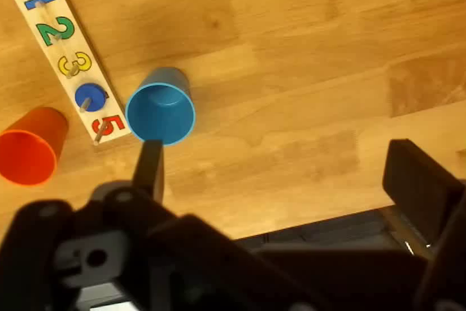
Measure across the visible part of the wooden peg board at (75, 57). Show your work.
Real size ~ 5.5 cm
Opposite edges: (54, 70), (91, 49)
Apparent size = sqrt((91 - 54)**2 + (70 - 49)**2) = 43 px
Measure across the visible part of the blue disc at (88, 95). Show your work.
Real size ~ 3.7 cm
Opposite edges: (76, 90), (104, 103)
Apparent size = sqrt((104 - 76)**2 + (103 - 90)**2) = 31 px
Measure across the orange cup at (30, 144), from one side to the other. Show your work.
Real size ~ 7.6 cm
Opposite edges: (14, 123), (52, 172)
Apparent size = sqrt((52 - 14)**2 + (172 - 123)**2) = 62 px
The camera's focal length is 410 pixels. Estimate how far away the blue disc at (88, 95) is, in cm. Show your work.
Depth = focal length * real size / apparent size = 410 * 3.7 / 31 = 48.9 cm
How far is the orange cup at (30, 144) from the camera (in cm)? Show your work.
Depth = focal length * real size / apparent size = 410 * 7.6 / 62 = 50.3 cm
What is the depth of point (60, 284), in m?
0.10
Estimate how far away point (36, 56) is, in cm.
51.3
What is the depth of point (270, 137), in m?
0.56
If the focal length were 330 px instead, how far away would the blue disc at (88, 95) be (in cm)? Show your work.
Depth = focal length * real size / apparent size = 330 * 3.7 / 31 = 39.4 cm
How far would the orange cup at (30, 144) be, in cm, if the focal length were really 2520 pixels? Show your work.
Depth = focal length * real size / apparent size = 2520 * 7.6 / 62 = 308.9 cm
